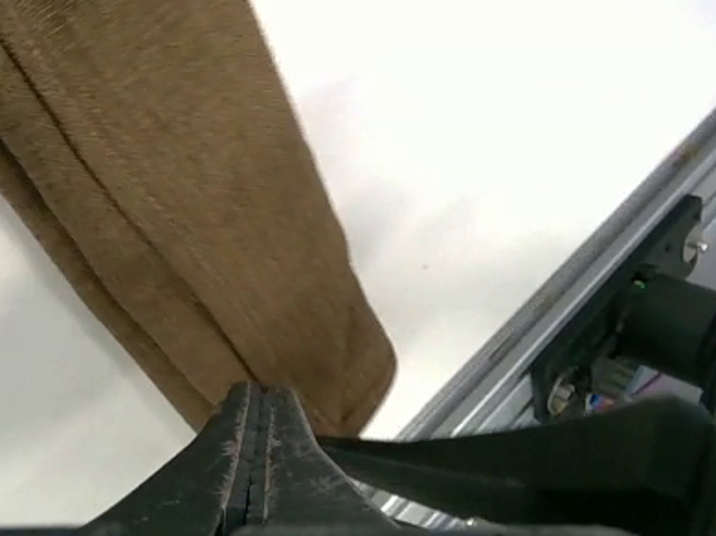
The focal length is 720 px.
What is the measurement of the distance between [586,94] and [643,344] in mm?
176

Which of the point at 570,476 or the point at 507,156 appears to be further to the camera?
the point at 507,156

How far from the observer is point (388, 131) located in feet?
0.95

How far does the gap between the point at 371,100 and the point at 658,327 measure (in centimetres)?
28.4

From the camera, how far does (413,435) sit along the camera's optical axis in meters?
0.37

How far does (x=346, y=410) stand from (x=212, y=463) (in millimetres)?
189

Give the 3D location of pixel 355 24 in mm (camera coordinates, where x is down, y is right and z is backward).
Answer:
(-85, -2, -258)

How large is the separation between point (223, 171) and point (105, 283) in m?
0.05

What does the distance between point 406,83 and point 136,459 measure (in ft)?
0.57

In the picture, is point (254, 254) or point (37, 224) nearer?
point (37, 224)

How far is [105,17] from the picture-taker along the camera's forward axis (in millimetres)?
176

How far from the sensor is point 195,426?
0.823 feet

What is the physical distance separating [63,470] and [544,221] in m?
0.28

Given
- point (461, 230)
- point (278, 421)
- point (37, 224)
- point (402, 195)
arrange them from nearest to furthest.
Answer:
1. point (278, 421)
2. point (37, 224)
3. point (402, 195)
4. point (461, 230)

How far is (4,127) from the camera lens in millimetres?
165

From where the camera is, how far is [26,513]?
0.22 m

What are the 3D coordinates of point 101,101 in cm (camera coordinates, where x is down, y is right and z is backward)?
(-4.2, -6.5, -17.9)

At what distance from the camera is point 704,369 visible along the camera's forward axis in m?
0.45

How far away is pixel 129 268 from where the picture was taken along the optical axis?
7.99 inches

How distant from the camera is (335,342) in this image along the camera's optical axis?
10.65 inches

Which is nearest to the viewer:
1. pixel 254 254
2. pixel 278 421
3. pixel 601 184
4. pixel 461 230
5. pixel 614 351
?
pixel 278 421

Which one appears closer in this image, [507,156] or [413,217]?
[413,217]

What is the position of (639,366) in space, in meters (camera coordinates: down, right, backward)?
(0.067, 0.188, -0.496)
